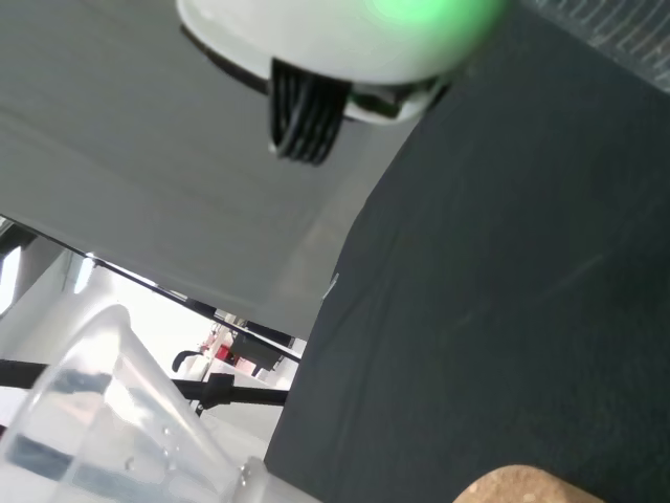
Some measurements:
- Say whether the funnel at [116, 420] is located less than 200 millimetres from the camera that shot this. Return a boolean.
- True
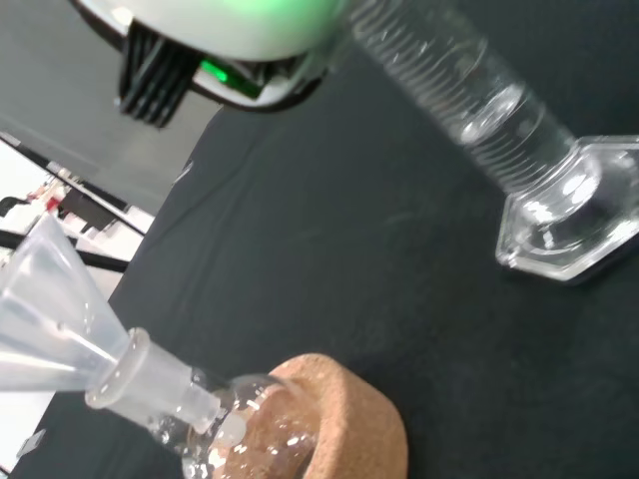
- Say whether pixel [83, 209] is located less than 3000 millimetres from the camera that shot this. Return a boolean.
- False
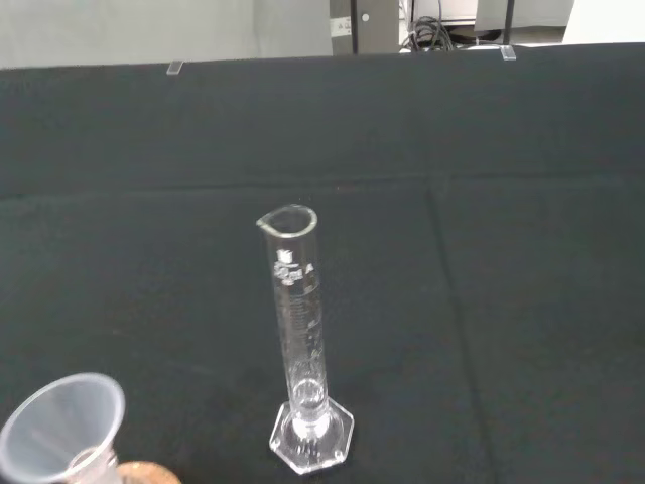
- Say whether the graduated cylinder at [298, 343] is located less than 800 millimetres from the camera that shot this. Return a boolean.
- True
